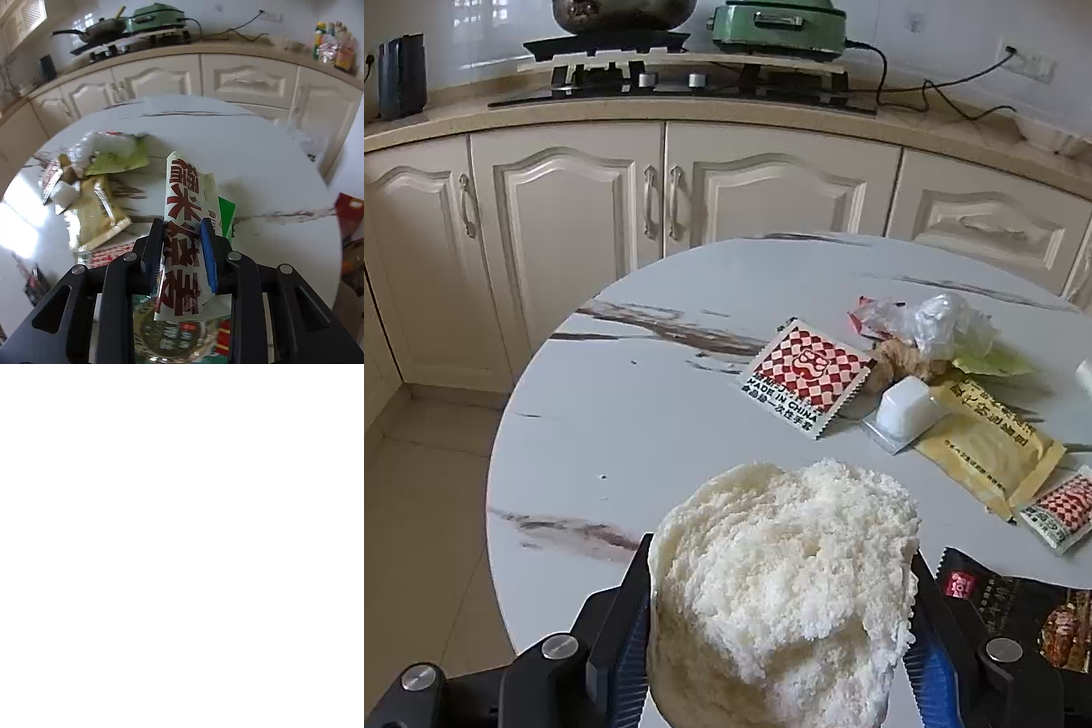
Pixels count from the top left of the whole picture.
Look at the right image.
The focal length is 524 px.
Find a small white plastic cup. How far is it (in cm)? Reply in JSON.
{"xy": [905, 406], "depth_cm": 35.7}
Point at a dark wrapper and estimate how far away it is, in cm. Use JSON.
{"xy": [1034, 605], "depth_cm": 25.8}
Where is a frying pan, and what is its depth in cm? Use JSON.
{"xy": [621, 8], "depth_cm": 80.5}
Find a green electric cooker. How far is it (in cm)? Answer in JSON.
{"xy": [787, 20], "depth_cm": 77.8}
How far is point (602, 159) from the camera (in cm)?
90.1
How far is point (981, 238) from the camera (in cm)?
95.5
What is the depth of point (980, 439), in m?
0.36
